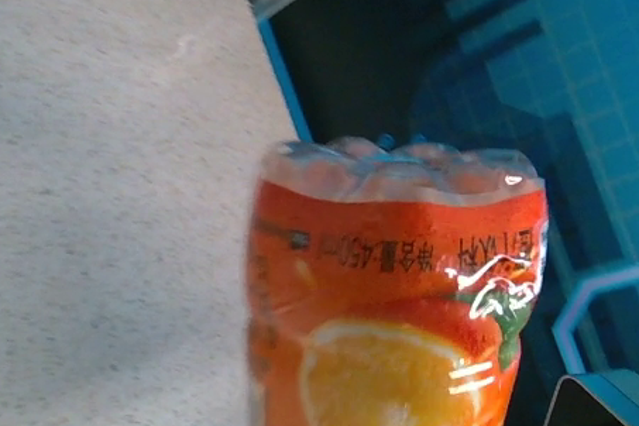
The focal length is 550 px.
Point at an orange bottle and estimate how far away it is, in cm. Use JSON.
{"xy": [394, 265], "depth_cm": 10.0}
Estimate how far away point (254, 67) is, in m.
0.673
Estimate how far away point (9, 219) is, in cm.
34.5
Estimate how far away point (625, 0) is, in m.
0.555
